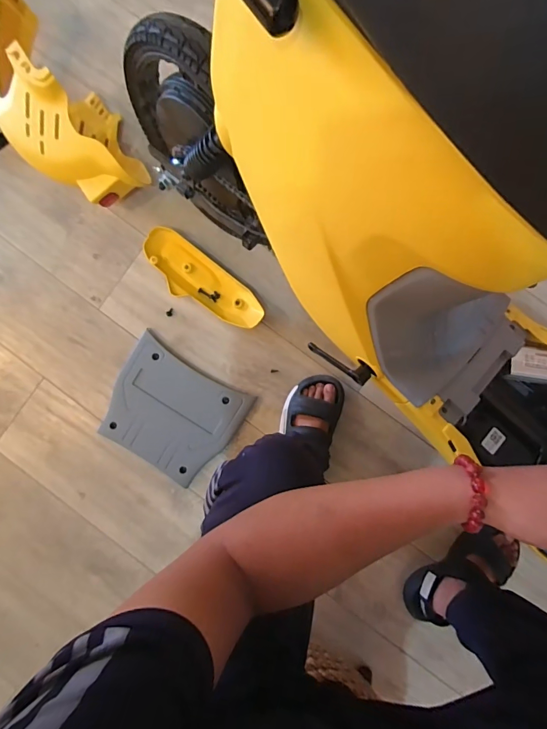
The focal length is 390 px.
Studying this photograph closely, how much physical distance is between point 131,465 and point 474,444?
2.242 feet

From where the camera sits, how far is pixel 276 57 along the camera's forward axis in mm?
288

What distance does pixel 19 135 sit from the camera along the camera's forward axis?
77.2cm

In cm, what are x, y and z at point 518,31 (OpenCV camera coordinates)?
(13.3, -18.0, 21.3)

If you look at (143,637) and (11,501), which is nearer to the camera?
(143,637)

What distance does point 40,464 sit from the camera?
879 mm

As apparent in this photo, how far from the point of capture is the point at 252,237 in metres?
0.648

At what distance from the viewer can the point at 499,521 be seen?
29.8 centimetres

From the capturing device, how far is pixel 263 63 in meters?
0.303

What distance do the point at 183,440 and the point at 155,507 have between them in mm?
166

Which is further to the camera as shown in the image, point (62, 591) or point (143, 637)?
point (62, 591)

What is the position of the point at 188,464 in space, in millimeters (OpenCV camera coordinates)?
(-185, 217, 855)

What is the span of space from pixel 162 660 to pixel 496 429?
56.0 centimetres

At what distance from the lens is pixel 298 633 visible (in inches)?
17.73

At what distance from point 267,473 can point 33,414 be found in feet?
2.349

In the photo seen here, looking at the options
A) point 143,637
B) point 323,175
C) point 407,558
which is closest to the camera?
point 143,637

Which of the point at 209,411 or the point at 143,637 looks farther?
the point at 209,411

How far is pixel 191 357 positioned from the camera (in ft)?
2.888

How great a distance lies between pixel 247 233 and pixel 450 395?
0.406 m

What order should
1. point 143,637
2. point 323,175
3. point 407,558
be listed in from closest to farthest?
point 143,637 < point 323,175 < point 407,558

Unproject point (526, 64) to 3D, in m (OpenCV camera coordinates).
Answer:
(0.141, -0.168, 0.220)

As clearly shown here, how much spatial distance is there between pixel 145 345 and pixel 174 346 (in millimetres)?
62

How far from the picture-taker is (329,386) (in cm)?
84.0
